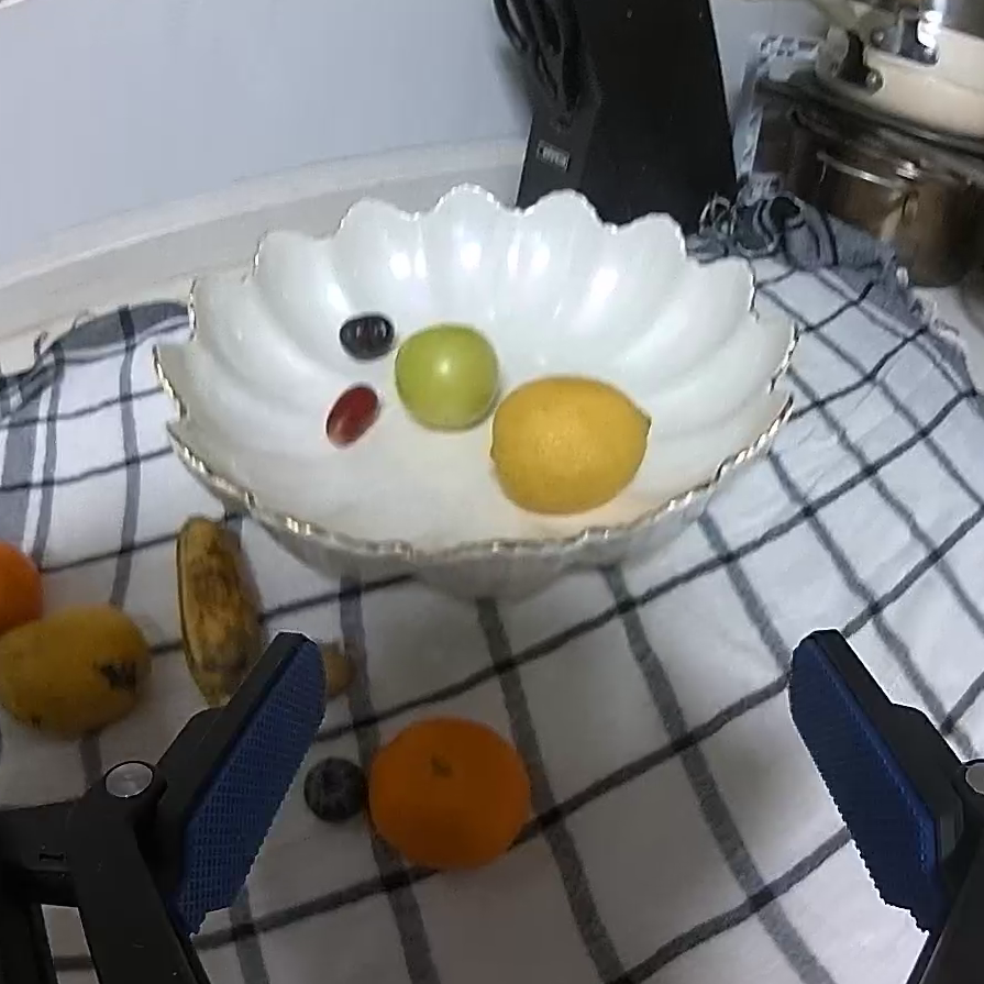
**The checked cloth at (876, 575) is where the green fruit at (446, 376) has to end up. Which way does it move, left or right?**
right

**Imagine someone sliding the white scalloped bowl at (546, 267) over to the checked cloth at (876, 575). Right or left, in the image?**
right

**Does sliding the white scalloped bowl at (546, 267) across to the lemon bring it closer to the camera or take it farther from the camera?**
closer

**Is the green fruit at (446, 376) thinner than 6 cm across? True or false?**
true

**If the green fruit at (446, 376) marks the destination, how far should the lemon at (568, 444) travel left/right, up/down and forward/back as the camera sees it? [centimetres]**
left 5.4, up 3.1, forward 4.7

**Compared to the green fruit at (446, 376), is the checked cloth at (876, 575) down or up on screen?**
down

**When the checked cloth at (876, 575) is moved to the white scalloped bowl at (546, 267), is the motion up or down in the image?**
up

